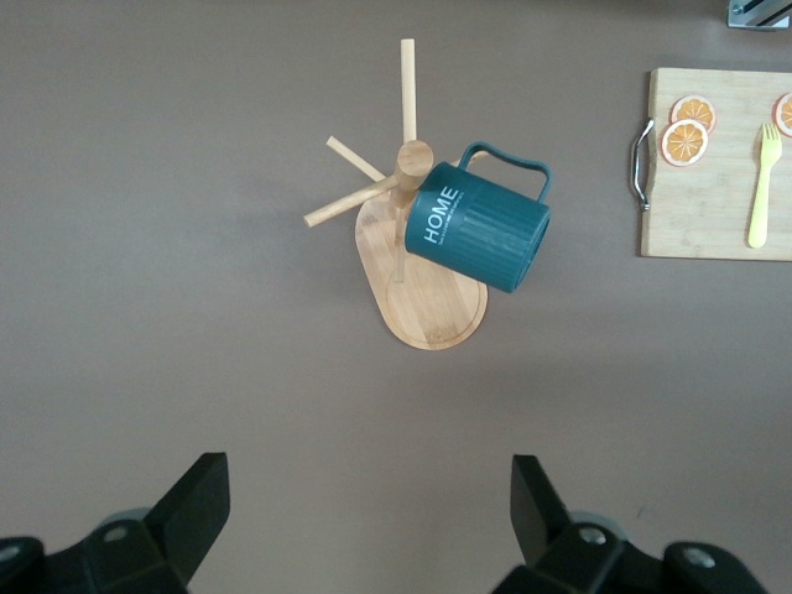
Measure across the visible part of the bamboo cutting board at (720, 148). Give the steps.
Actual size ~ 23.6 cm
Opposite edges: (716, 257), (724, 71)
Size in pixels = sqrt((724 - 716)**2 + (257 - 71)**2) = 186 px
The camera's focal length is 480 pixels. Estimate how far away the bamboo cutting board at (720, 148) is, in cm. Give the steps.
Depth = focal length * actual size / size in pixels = 480 * 23.6 / 186 = 60.9 cm
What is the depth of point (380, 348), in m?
0.619
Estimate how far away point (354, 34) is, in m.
0.591
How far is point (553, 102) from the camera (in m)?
0.610
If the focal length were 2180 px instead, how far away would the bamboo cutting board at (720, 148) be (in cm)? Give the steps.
Depth = focal length * actual size / size in pixels = 2180 * 23.6 / 186 = 276.6 cm
